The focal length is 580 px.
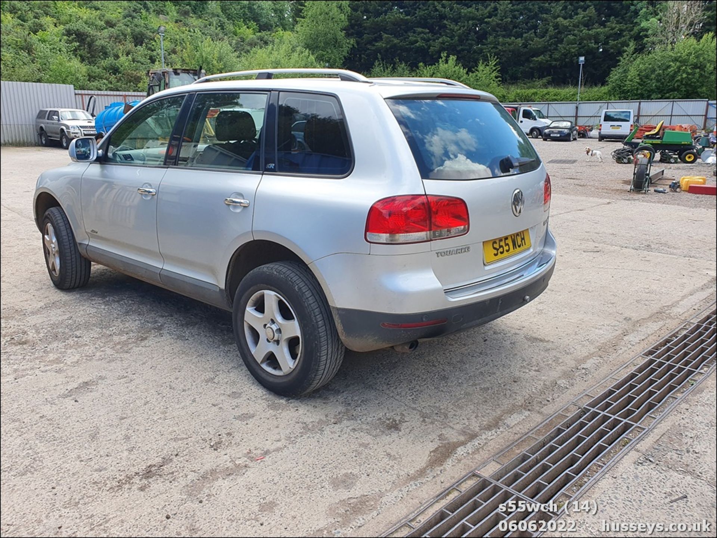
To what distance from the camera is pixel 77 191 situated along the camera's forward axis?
4.80 metres

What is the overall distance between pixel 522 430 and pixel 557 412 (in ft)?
1.08

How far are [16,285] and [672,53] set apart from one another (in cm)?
5006

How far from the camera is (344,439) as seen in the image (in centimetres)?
300

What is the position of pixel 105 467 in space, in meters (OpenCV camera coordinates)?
(-1.17, 0.92, 2.71)

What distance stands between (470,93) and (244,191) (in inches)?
58.8

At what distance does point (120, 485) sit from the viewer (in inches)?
102

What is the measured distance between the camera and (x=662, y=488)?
262 centimetres

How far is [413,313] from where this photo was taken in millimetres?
2906

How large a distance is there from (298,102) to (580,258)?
4457 mm

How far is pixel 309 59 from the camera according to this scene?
47719 mm

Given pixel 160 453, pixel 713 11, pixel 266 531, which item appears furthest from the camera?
pixel 713 11

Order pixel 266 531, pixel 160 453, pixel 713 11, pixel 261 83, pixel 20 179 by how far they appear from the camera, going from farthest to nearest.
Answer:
pixel 713 11, pixel 20 179, pixel 261 83, pixel 160 453, pixel 266 531

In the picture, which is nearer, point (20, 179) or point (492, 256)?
point (492, 256)

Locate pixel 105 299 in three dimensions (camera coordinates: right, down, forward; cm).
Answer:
(-218, 26, 502)

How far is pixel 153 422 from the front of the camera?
3.11 m

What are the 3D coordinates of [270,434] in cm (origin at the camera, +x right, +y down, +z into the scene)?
(-46, 86, 302)

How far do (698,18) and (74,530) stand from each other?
2291 inches

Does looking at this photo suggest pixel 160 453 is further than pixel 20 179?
No

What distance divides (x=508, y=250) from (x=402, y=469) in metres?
1.40

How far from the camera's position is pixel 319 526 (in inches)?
92.7

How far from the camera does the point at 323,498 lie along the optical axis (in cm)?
253

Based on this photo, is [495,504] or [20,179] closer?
[495,504]
